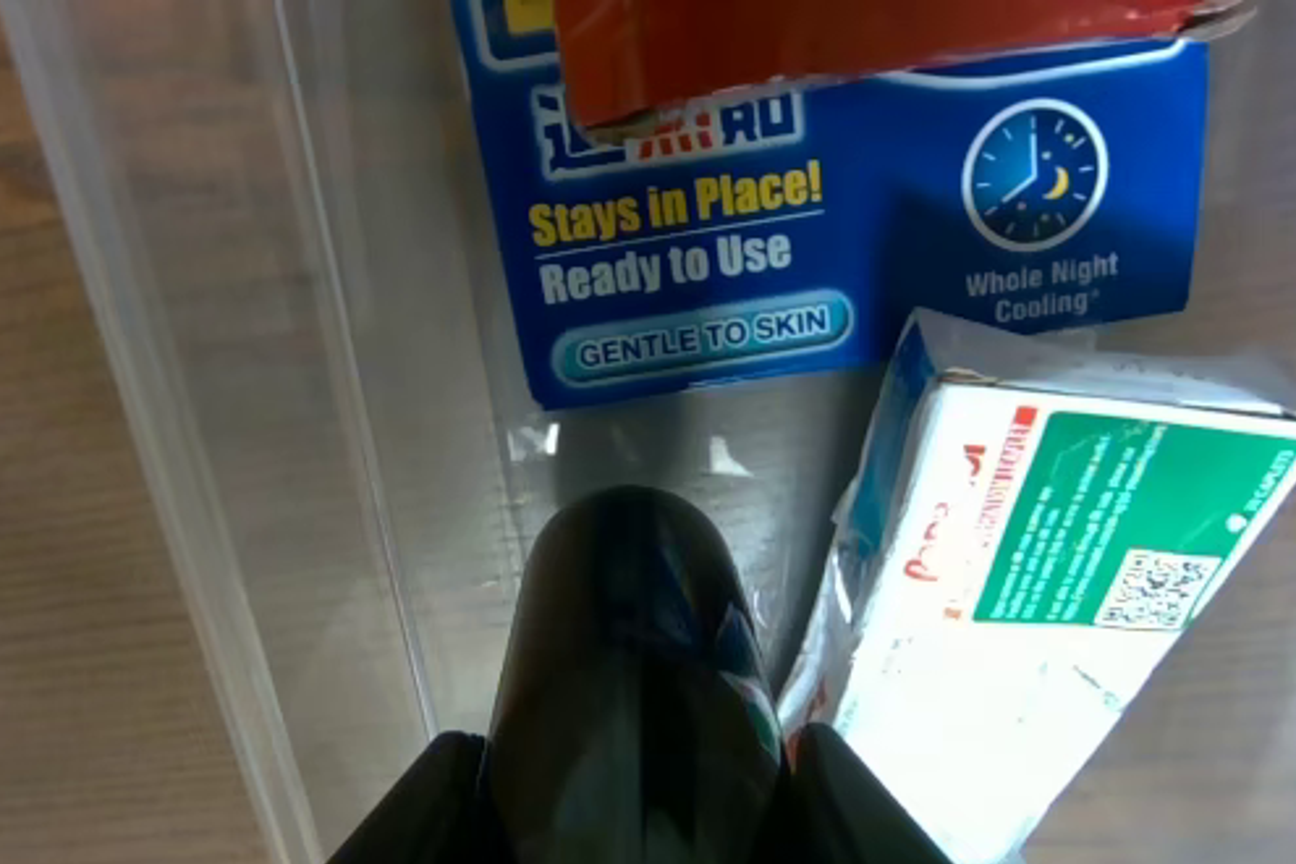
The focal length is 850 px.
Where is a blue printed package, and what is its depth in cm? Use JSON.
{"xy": [731, 247], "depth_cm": 12.0}
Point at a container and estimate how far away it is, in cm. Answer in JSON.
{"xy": [360, 467], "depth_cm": 17.0}
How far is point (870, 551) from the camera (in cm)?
12.0
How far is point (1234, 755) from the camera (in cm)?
19.2
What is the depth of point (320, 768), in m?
0.195
